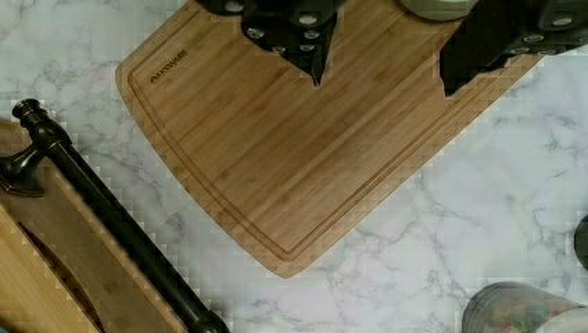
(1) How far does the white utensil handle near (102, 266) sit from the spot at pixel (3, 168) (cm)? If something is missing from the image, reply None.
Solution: None
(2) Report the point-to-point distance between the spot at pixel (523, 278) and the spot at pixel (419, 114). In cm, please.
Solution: roughly 19.0 cm
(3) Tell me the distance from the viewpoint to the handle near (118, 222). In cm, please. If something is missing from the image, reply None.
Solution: roughly 36.9 cm
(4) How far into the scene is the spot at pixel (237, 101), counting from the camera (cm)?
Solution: roughly 45.1 cm
